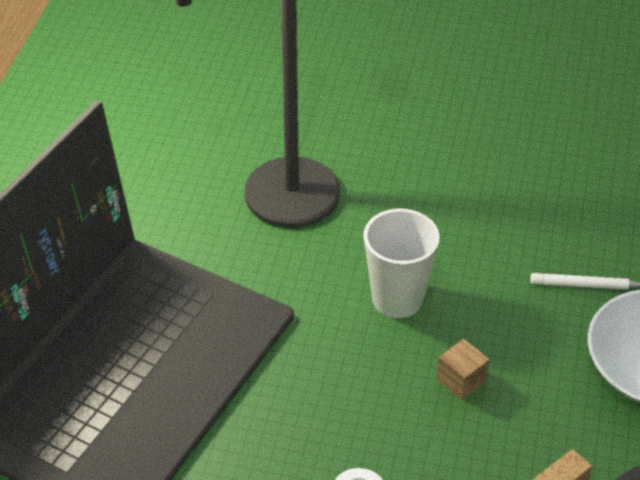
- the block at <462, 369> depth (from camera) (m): 1.42
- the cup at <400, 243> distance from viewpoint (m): 1.51
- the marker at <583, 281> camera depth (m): 1.54
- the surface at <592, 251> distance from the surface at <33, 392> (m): 0.63
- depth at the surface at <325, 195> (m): 1.62
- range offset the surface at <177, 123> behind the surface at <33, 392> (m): 0.30
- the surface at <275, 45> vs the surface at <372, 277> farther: surface at <275, 45>
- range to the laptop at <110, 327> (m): 1.49
